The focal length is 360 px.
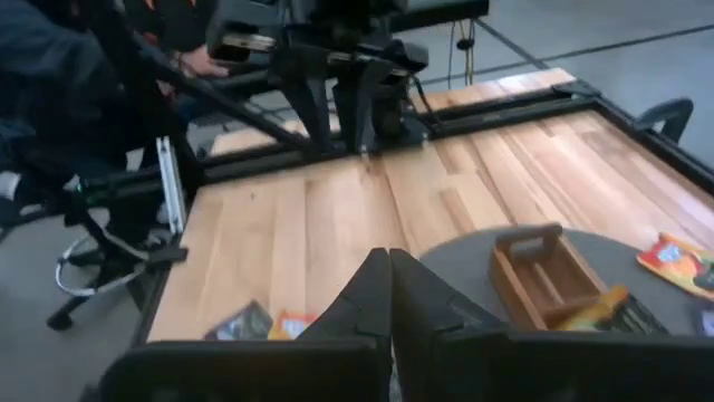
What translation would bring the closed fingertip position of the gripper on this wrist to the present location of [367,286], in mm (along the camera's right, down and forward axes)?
(-8, -1, -31)

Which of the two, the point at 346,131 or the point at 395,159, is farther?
the point at 395,159

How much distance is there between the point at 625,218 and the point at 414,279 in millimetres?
492

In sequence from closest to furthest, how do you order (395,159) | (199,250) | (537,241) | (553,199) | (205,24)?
(537,241) < (553,199) < (199,250) < (395,159) < (205,24)

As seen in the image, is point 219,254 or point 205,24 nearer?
point 219,254

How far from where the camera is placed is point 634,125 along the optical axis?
551mm

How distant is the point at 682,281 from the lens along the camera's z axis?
0.370m

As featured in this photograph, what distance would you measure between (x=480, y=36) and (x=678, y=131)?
3.190 metres

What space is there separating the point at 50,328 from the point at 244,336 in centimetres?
163.7

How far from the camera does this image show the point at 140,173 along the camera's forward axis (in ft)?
2.245

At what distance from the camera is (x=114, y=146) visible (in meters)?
1.296

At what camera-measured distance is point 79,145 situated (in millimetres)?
1210

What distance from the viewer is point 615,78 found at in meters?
2.393

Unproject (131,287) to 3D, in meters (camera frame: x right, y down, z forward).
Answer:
(-0.968, 0.364, 1.560)

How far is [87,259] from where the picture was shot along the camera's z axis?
1.654 meters

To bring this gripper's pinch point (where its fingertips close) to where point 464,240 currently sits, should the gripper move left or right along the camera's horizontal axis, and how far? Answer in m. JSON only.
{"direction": "right", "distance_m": 0.132}

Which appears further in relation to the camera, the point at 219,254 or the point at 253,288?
the point at 219,254

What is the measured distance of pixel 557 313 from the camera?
0.331m

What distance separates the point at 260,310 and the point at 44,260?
6.782 ft

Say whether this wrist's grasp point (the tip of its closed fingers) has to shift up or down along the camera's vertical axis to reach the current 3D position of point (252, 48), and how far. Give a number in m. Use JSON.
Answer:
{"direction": "up", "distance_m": 0.134}

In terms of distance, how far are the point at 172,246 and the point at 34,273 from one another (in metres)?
1.849

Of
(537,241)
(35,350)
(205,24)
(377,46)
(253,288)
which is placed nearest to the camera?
(377,46)

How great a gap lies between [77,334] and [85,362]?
6.44 inches

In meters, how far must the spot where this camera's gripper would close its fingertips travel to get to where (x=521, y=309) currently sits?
0.289

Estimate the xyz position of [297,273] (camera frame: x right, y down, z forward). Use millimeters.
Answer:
(-73, 90, 470)

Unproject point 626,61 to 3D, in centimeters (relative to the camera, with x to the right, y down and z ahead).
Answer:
(193.2, -100.4, 253.5)

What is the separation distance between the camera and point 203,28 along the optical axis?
1.920m
